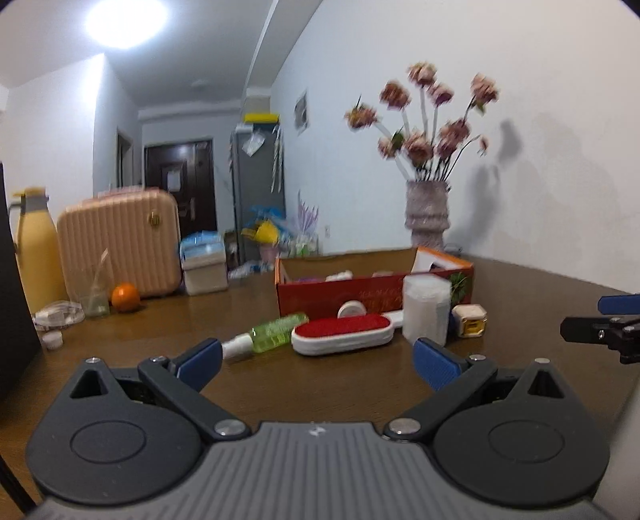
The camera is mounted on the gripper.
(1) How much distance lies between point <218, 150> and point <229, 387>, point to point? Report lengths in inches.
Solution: About 193.0in.
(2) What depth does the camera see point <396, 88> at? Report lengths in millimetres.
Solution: About 616mm.
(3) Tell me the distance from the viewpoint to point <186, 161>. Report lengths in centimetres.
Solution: About 432.0cm.
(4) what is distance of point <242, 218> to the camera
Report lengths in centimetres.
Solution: About 312.7cm.
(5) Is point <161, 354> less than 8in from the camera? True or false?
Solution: False.
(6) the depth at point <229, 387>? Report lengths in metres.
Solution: About 0.288m.
